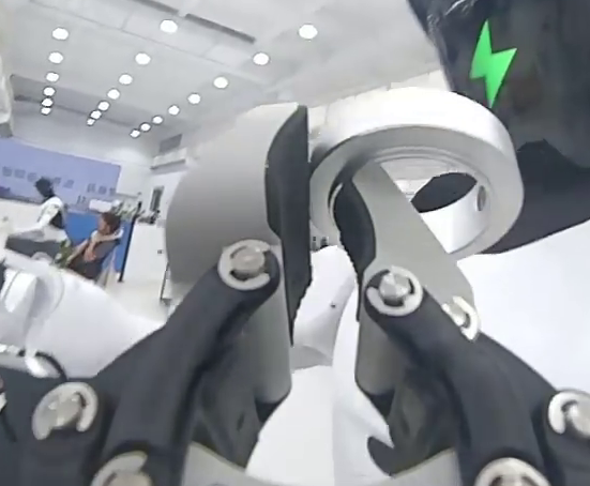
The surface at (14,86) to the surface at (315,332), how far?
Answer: 8.605 m
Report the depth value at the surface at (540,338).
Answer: 0.286 m
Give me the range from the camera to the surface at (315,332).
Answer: 0.554 m
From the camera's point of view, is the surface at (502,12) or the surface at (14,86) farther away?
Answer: the surface at (14,86)
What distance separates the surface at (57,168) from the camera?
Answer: 7.348 m
